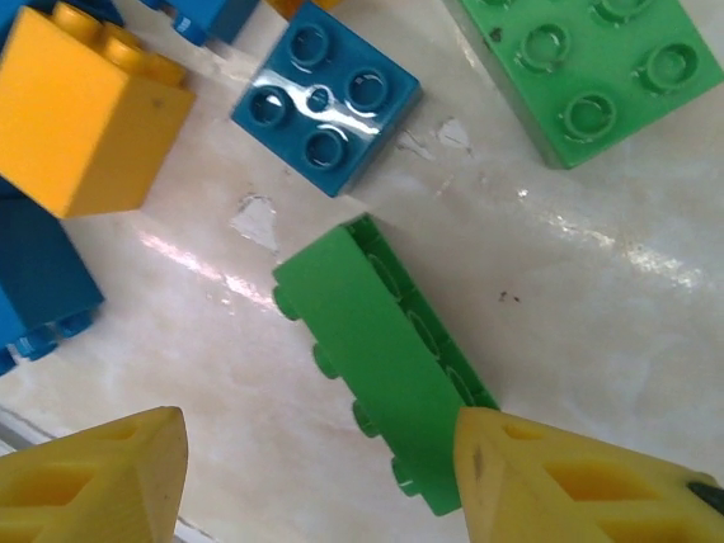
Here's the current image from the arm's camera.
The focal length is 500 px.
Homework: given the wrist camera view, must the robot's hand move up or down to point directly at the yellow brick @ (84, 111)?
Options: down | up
up
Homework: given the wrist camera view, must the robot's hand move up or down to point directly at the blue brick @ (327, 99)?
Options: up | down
up
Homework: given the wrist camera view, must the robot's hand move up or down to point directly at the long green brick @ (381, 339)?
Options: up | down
up
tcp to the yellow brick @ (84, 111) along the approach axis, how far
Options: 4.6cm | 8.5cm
4.6cm
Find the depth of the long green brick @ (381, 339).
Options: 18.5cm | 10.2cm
10.2cm
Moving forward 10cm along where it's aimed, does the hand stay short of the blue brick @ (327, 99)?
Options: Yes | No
No
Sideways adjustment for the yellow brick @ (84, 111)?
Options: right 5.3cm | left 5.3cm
left 5.3cm
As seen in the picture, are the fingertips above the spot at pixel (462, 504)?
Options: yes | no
yes
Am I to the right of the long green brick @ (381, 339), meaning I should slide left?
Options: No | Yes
No
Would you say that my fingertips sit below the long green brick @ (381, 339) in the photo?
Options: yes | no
yes
